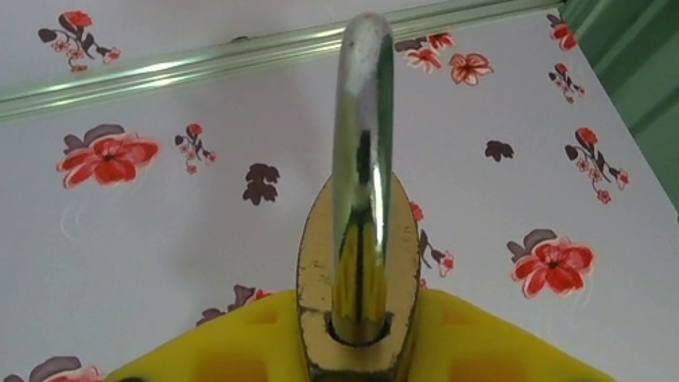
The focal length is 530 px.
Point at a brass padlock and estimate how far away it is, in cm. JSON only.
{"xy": [354, 330], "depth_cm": 6.9}
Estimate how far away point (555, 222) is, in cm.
70.5
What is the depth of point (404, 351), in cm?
6.9
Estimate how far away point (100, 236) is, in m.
0.618
